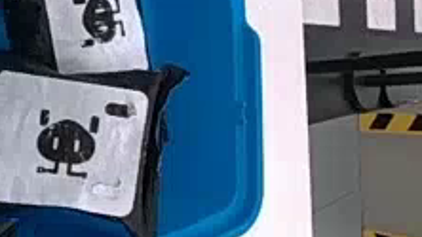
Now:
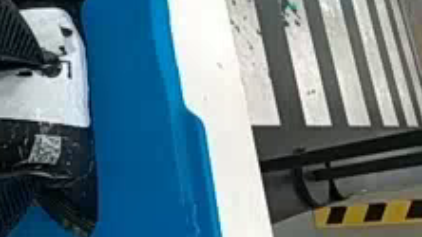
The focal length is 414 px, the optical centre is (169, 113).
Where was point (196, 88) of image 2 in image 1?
out of view
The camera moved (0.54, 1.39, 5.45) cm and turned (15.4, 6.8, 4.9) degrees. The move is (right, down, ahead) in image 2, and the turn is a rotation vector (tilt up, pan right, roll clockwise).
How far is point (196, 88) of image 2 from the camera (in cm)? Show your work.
Match in image 1: out of view, so can't triangulate
Depth: about 31.3 cm
